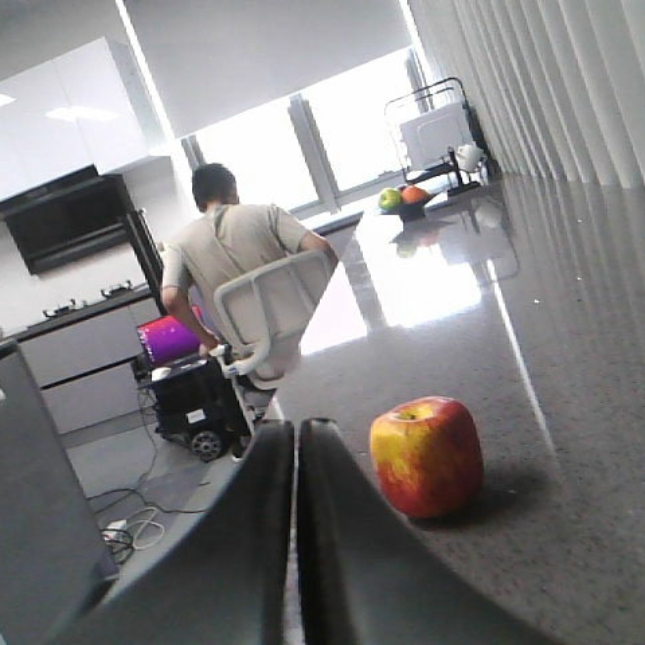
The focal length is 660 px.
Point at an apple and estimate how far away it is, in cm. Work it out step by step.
Location: (425, 446)
Endpoints: (409, 401), (446, 514)
Apparent span = √((446 − 409)² + (514 − 401)²) = 119 px
Actual span ≈ 7.3 cm
Depth = focal length × actual span ÷ apparent span = 660 × 7.3 ÷ 119 = 40.5 cm
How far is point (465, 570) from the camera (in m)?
0.356
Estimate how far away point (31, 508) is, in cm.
214.5
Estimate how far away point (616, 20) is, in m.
1.115
